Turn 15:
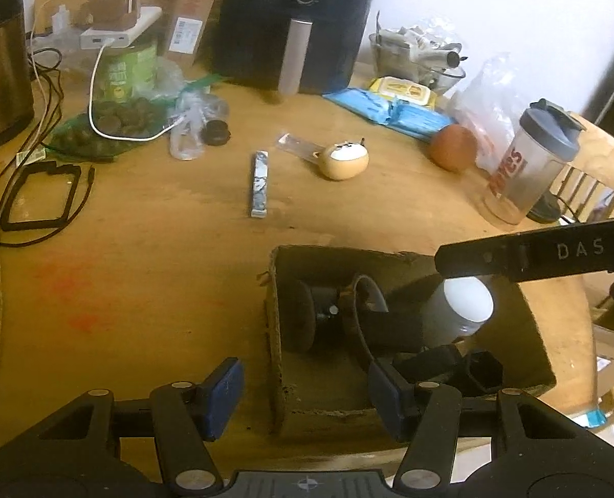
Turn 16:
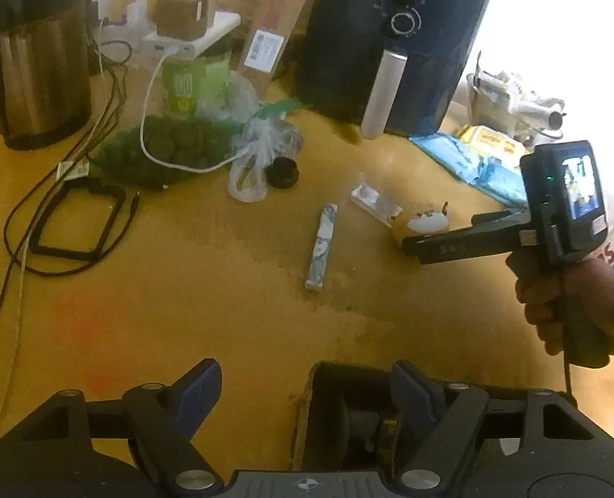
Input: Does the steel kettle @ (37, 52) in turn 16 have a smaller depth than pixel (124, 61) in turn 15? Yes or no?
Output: yes
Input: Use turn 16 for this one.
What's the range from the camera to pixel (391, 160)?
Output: 54.5 centimetres
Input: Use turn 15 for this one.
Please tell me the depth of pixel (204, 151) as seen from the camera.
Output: 47.0 centimetres
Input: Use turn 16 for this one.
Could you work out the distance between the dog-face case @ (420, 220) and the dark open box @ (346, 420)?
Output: 24.3 centimetres
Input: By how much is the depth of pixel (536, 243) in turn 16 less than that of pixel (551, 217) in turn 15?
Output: 31.5 centimetres
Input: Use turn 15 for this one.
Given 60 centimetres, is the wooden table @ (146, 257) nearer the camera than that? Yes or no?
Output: yes
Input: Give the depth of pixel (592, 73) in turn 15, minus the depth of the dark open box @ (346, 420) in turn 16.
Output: 71.6 centimetres
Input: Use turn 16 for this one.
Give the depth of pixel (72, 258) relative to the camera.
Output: 32.5 centimetres
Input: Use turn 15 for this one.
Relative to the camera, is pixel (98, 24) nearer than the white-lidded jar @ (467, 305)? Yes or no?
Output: no
